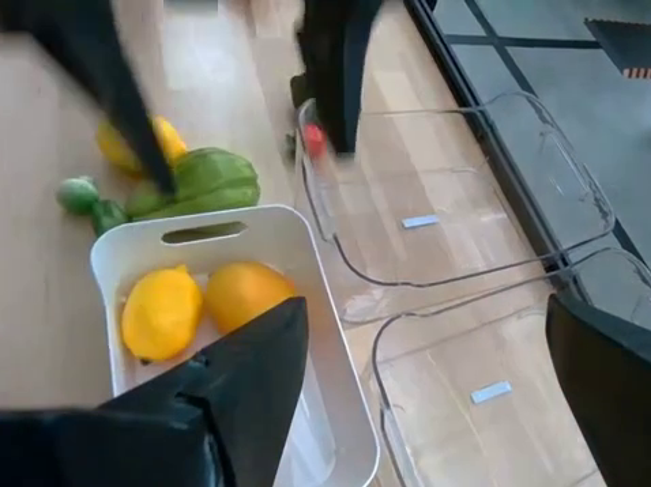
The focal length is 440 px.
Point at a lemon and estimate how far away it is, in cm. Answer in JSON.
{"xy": [161, 313], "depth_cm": 29.0}
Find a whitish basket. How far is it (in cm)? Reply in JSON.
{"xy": [331, 450], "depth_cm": 31.9}
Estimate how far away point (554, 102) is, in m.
2.216
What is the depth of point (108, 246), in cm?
27.9
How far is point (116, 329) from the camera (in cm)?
28.6
